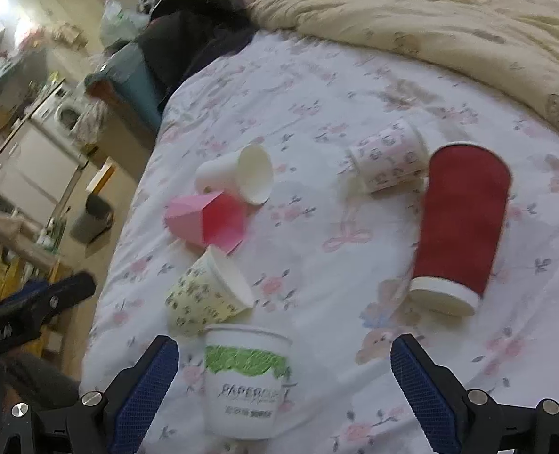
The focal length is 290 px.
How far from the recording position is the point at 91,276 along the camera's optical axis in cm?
16.2

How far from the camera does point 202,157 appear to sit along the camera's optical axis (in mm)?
446

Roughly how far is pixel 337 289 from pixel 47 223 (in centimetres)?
257.3

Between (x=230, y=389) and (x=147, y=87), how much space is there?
0.671 meters

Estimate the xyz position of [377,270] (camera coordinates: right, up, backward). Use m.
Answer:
(0.089, -0.038, -0.252)

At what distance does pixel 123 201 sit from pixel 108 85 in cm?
115.6

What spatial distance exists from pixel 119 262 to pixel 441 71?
1.888 feet

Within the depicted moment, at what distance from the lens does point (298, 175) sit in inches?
14.24

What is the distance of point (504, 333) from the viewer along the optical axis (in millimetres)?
165

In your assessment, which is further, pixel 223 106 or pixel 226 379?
pixel 223 106

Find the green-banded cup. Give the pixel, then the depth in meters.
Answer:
[244, 382], 0.179 meters

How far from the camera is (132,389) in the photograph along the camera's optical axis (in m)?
0.074

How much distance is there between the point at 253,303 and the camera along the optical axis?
0.280 meters

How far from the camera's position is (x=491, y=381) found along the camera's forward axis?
0.150m

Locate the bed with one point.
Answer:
(531, 323)

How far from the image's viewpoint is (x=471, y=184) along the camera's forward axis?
0.193 metres

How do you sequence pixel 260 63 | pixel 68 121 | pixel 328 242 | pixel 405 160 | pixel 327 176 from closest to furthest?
pixel 405 160
pixel 328 242
pixel 327 176
pixel 260 63
pixel 68 121

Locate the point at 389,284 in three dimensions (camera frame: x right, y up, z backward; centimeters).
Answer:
(9.7, -4.9, -24.0)

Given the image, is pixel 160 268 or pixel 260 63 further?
pixel 260 63
